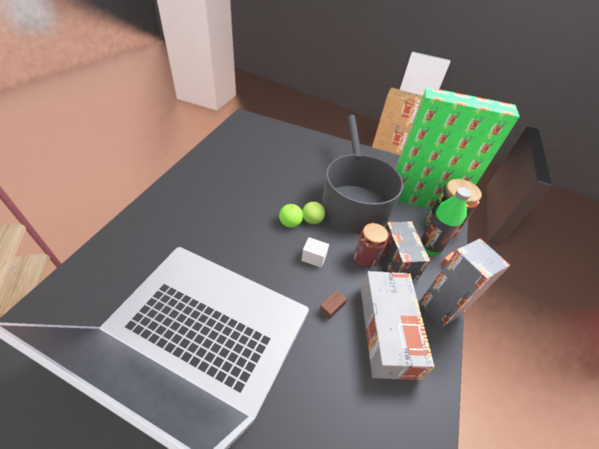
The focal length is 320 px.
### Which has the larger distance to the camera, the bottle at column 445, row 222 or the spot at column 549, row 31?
The spot at column 549, row 31.

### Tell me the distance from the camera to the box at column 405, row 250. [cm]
73.1 centimeters.

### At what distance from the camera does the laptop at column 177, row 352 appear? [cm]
60.3 centimeters.

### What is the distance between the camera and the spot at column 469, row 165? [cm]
81.9 centimeters.

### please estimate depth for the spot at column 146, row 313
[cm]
65.0 centimeters.

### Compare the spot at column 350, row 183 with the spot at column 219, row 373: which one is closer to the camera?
The spot at column 219, row 373.

